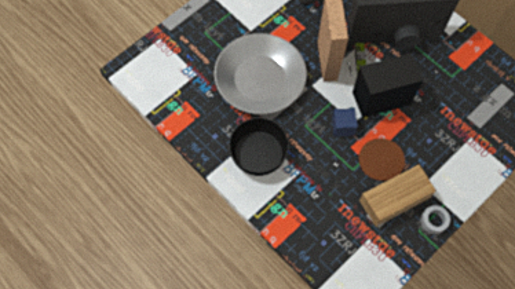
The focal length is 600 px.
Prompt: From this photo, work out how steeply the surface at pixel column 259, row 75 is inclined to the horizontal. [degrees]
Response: 0

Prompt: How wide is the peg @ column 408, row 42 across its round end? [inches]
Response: 2

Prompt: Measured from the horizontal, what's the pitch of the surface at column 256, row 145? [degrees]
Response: 0

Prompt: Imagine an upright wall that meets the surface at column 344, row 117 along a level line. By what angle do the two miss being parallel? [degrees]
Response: 90

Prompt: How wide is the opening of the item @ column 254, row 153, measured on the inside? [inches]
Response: 4

